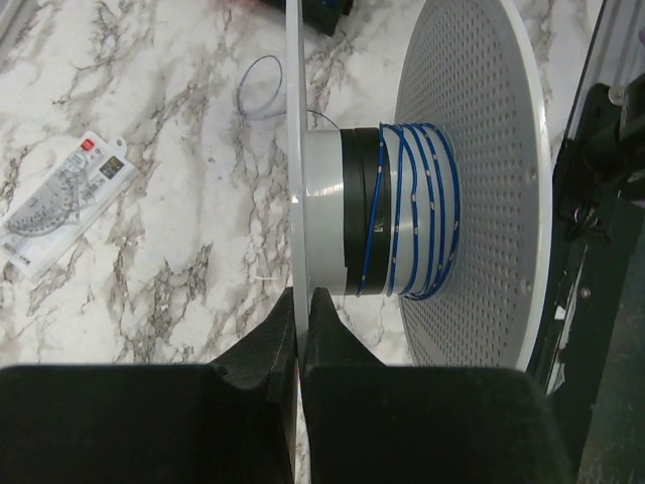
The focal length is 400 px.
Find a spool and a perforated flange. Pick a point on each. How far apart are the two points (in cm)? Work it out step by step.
Spool: pixel (474, 202), depth ≈ 14.5 cm
Perforated flange: pixel (475, 180), depth ≈ 14.4 cm
Difference across the image ≈ 0.8 cm
Depth difference = 14.5 - 14.4 = 0.1 cm
Total distance = √(difference across the image² + depth difference²) = √(0.8² + 0.1²) = 0.8 cm
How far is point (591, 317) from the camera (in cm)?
49.3
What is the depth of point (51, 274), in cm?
45.7
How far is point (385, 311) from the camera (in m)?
0.479
